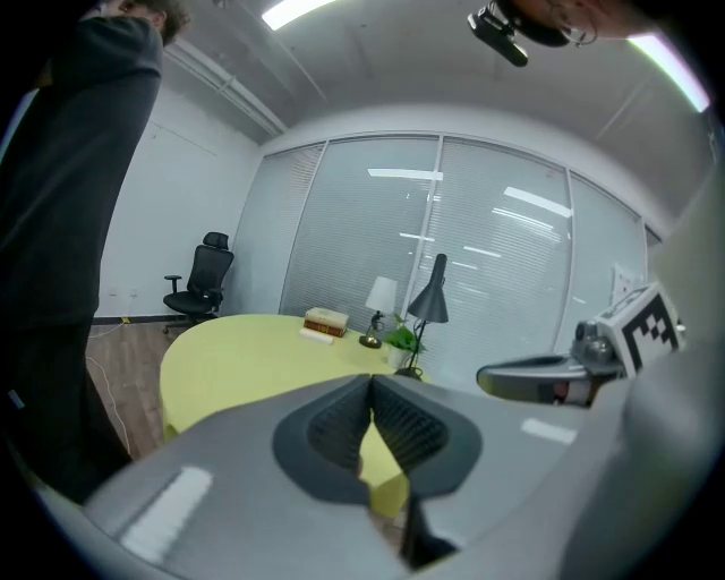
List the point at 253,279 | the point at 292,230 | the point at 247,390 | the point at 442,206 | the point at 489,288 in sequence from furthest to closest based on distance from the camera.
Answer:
the point at 253,279
the point at 292,230
the point at 442,206
the point at 489,288
the point at 247,390

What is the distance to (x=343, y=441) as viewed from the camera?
0.221ft

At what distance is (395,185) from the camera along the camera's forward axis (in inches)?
47.92

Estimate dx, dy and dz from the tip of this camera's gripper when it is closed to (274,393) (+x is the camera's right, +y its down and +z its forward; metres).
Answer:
(-0.245, 0.222, 0.261)

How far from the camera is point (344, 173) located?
4.535ft

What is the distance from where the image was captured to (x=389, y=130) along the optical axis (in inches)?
48.37

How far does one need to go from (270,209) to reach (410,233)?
1.602 metres

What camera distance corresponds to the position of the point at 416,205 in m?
1.157

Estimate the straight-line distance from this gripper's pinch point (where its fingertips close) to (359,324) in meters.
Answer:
1.166

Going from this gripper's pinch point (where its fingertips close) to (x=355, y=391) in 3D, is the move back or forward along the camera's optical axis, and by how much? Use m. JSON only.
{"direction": "back", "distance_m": 0.025}

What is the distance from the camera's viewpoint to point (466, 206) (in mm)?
1037

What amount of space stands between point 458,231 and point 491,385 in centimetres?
116.0

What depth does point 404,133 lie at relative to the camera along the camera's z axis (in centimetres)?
117.5

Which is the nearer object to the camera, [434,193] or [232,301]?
[434,193]

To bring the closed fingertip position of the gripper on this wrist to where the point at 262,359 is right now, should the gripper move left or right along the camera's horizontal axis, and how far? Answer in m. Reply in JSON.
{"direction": "left", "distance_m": 0.357}

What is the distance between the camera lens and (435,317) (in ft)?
1.596

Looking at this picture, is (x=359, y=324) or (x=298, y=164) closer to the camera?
(x=359, y=324)

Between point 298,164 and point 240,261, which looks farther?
point 240,261

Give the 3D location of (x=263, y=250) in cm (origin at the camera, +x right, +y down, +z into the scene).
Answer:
(-112.2, -40.6, 168.1)

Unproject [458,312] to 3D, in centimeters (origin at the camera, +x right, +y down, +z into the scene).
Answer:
(60.3, 15.8, 103.3)

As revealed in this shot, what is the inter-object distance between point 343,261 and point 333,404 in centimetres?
130.2

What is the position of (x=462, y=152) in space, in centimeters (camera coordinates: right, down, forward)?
(77.3, -108.8, 104.0)

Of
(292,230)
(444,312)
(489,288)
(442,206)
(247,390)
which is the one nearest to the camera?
(247,390)

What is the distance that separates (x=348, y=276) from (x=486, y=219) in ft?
3.579

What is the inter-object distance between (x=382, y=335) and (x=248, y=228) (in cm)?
202.7

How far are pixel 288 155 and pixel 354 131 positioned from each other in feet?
2.976

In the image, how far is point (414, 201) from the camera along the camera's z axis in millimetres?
1166
